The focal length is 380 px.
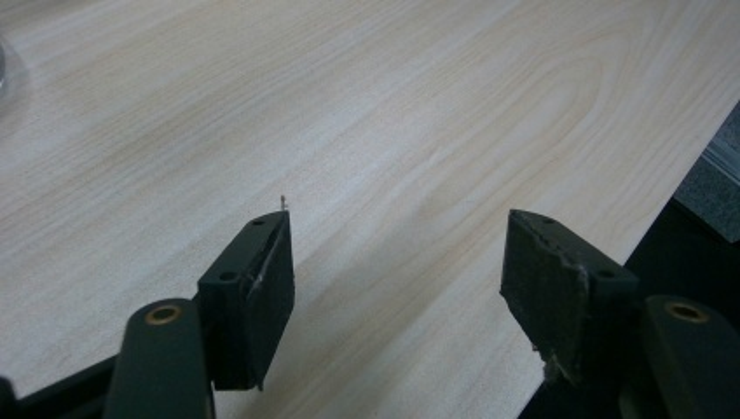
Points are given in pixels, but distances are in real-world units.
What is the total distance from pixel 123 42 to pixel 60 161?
5.2 centimetres

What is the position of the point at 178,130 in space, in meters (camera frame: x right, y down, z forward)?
(-0.067, -0.028, 0.132)

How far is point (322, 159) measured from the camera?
5.40 inches

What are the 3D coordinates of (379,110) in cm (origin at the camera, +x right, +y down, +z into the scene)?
(0.4, -3.9, 14.9)

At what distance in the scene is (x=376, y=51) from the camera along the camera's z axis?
160 millimetres

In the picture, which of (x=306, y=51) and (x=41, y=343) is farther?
(x=306, y=51)

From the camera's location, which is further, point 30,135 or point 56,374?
point 30,135

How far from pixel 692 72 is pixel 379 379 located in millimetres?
214

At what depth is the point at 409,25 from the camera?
0.553 ft

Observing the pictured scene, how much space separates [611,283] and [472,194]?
80mm

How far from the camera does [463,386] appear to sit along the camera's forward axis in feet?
0.384

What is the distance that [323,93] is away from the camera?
148mm

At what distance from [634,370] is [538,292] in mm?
22

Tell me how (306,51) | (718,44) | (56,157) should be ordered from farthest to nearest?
1. (718,44)
2. (306,51)
3. (56,157)

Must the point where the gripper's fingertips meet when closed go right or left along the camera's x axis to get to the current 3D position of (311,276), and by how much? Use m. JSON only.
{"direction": "left", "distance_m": 0.028}

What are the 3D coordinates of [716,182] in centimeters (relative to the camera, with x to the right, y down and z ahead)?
(89.4, -7.1, 97.1)

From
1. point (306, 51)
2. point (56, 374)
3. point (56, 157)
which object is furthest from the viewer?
point (306, 51)

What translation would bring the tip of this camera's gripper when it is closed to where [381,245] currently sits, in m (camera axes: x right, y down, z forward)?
(-0.006, 0.005, 0.016)

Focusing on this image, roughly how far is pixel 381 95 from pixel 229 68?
2.34 inches

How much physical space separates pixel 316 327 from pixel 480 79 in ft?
0.403

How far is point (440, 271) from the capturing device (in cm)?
12.9

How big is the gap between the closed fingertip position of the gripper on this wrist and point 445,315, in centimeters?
3.3

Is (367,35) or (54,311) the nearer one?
(54,311)

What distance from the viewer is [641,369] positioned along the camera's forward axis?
0.063 m

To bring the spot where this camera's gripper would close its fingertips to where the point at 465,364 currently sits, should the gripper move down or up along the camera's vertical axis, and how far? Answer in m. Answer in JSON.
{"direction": "down", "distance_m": 0.041}

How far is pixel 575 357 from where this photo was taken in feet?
0.228

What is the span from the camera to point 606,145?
163 mm
